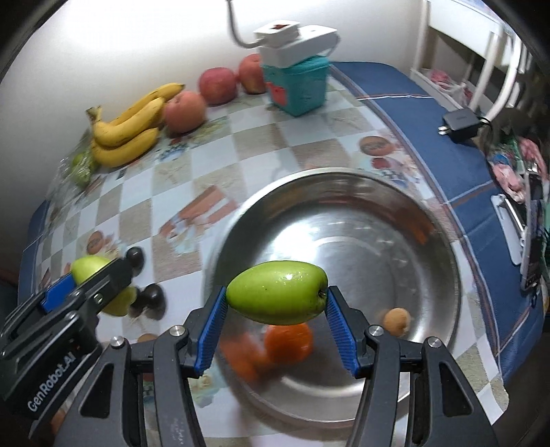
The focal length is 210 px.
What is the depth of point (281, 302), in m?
0.097
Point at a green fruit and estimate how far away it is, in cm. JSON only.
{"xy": [274, 292], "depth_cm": 9.8}
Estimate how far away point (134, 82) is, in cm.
27.8
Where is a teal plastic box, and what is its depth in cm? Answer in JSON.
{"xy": [296, 89], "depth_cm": 23.3}
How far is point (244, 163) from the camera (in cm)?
25.3
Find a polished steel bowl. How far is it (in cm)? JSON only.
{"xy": [378, 246], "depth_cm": 19.4}
